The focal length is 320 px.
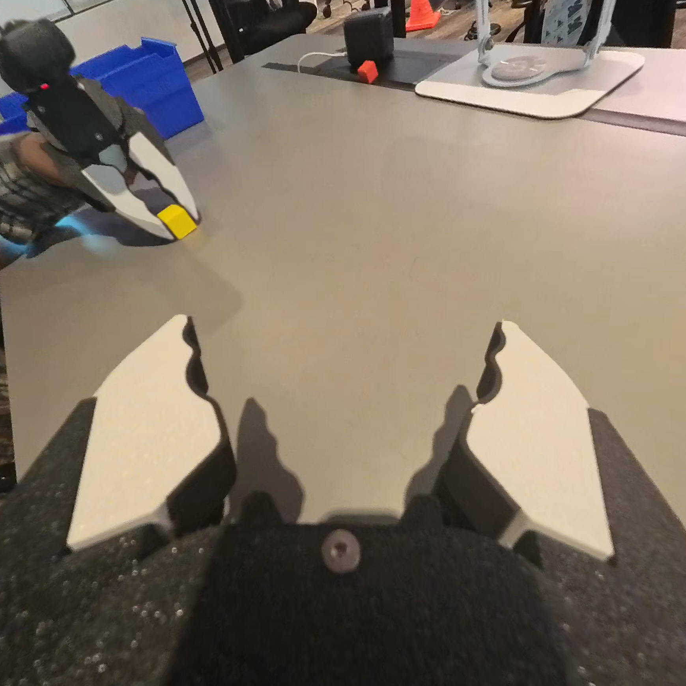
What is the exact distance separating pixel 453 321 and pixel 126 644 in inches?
8.43

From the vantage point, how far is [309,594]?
4.6 cm

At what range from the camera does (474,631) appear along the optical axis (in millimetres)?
43

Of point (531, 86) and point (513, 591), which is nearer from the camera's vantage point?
point (513, 591)

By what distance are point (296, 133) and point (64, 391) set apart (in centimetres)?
42.1

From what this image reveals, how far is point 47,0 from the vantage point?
3.128m

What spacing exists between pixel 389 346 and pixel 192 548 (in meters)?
0.181

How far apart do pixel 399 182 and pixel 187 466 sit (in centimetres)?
33.6

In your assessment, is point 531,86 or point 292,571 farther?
point 531,86

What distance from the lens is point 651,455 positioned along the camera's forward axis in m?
0.155

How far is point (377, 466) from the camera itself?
0.180 meters

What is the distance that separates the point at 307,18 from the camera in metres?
2.016

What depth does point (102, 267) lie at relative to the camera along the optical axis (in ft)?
1.169

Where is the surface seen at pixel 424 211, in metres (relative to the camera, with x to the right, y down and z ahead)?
(0.076, -0.124, 0.292)

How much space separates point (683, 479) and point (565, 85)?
427mm

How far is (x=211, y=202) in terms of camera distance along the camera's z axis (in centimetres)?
38.6

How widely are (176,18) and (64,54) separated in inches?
213.04

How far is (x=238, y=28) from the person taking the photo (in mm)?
2045

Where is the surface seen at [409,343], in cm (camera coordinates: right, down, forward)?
(4.6, -0.1, 21.8)

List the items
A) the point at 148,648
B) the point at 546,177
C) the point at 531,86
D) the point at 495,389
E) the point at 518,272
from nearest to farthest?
the point at 148,648, the point at 495,389, the point at 518,272, the point at 546,177, the point at 531,86

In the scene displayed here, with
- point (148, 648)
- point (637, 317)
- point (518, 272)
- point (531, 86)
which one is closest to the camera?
point (148, 648)

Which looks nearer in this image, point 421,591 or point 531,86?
point 421,591

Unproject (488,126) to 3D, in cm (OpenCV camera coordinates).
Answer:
(16.5, -24.5, 34.8)
